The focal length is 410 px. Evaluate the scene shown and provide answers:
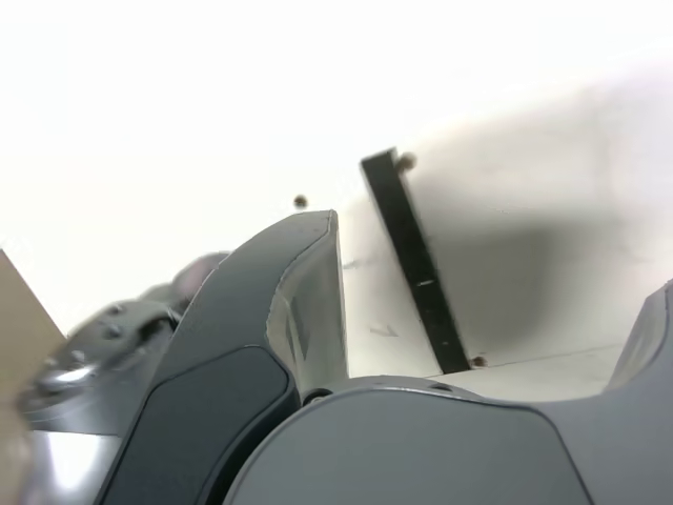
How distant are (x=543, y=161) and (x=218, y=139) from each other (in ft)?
0.569

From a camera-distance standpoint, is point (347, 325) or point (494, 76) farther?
point (347, 325)

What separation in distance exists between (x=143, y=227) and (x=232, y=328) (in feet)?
0.718

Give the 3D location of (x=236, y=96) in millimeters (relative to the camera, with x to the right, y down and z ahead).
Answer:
(-52, -84, 220)

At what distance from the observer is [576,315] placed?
23.3 cm

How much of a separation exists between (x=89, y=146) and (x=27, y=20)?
0.071 metres

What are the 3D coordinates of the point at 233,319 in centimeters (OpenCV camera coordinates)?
(-2.0, 1.3, 8.1)

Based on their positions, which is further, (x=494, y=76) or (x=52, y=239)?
(x=52, y=239)

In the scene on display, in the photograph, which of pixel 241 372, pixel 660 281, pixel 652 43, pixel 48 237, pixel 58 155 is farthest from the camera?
pixel 48 237

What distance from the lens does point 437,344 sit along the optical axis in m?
0.260

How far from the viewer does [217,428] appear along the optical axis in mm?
62

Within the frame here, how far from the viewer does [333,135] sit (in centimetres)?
21.9

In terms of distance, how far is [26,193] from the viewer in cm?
27.6

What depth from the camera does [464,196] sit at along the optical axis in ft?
0.716

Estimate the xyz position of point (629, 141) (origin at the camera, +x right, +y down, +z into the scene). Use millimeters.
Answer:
(140, -53, 192)

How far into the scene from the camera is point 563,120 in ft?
0.636

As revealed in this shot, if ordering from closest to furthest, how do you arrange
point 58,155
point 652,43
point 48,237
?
point 652,43
point 58,155
point 48,237

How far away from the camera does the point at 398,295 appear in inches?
9.90

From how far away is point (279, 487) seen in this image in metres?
0.053

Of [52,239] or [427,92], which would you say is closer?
[427,92]

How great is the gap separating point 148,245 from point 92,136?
0.075 meters

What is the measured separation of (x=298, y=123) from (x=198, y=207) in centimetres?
8.4
